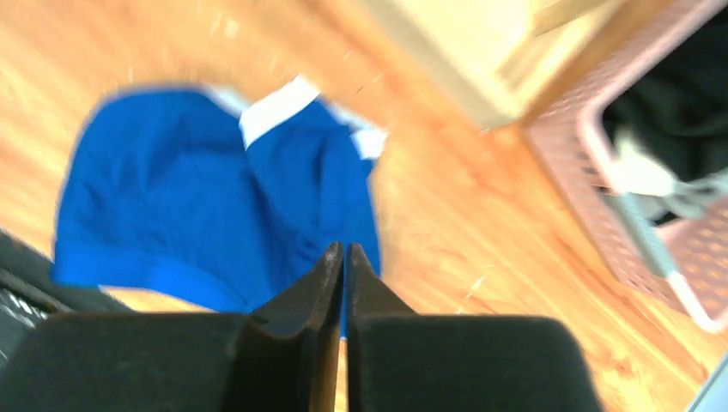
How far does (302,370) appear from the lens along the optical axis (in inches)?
2.05

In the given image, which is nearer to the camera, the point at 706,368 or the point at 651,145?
the point at 651,145

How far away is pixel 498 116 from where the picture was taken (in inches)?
10.79

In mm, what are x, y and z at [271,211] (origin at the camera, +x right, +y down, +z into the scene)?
(-59, 5, 247)

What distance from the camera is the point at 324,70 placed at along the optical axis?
28.4 centimetres

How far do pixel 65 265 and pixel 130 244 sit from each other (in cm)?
4.0

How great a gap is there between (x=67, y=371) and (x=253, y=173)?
214 mm

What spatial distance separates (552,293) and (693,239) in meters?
0.140

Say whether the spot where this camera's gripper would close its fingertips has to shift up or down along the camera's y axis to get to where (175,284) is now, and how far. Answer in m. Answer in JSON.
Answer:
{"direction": "down", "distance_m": 0.040}

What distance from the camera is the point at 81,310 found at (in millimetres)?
268

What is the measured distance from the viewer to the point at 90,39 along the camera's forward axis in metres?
0.250

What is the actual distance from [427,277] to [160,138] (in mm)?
230

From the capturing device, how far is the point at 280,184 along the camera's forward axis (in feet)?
0.769

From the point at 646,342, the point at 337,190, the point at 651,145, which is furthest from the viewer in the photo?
the point at 646,342

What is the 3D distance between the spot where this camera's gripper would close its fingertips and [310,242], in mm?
104

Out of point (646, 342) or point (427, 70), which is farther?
point (646, 342)

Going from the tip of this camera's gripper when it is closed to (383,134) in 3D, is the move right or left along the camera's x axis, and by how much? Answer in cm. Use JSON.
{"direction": "right", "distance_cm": 2.4}

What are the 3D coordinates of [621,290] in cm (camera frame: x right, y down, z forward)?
(25.8, 8.6, 36.2)

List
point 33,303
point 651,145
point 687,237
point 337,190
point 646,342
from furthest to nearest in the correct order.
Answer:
point 646,342 → point 687,237 → point 651,145 → point 33,303 → point 337,190

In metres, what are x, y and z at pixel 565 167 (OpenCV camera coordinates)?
(0.166, -0.029, 0.297)

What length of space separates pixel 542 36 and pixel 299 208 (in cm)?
24.0

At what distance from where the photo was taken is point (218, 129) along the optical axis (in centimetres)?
24.9

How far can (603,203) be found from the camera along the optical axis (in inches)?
10.94

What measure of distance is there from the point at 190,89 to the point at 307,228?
123mm

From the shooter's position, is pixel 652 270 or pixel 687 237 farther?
pixel 687 237

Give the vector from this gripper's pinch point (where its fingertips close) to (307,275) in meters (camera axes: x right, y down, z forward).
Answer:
(-0.009, 0.001, -0.042)

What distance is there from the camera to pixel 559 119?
27.1cm
